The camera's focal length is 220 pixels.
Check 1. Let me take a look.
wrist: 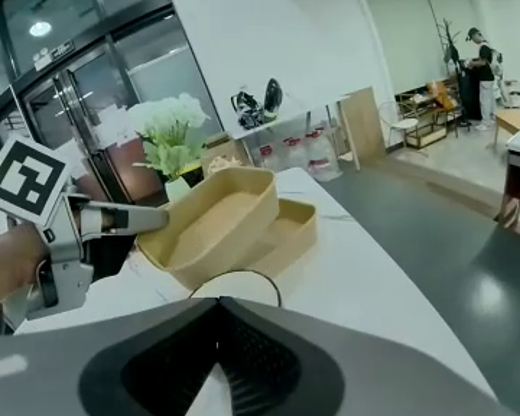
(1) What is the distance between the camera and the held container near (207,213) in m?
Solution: 0.31
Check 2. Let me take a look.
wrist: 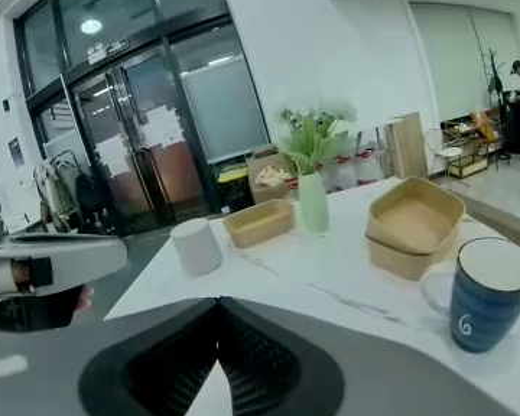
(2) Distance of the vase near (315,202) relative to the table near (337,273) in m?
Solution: 0.15
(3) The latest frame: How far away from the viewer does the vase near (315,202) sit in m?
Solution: 0.44
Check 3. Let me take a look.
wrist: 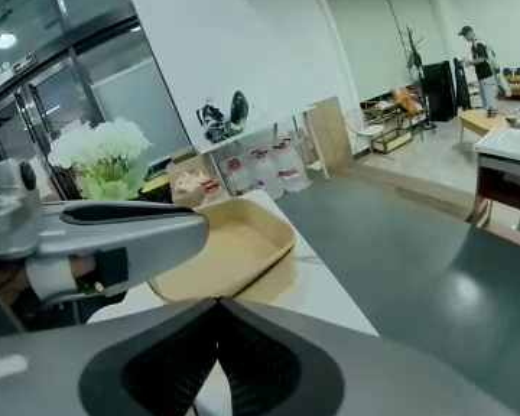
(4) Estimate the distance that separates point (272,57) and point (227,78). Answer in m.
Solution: 0.63
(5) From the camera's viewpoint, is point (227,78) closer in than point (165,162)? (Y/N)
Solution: Y.
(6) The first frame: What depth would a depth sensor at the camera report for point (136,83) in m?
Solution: 2.26
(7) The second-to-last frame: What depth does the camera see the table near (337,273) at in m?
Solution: 0.34
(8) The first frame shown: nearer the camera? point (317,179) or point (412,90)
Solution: point (317,179)
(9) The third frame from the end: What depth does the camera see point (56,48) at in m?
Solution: 1.66
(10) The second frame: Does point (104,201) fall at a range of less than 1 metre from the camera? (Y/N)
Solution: N.
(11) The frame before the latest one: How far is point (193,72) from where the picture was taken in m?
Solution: 2.47
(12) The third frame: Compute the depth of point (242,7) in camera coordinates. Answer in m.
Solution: 2.00
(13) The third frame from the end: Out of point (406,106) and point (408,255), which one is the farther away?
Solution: point (406,106)
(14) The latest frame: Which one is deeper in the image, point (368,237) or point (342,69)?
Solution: point (342,69)
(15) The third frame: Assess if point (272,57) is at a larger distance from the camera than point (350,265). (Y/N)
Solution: Y.
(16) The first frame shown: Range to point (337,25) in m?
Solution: 2.21
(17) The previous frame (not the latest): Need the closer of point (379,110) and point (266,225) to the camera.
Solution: point (266,225)
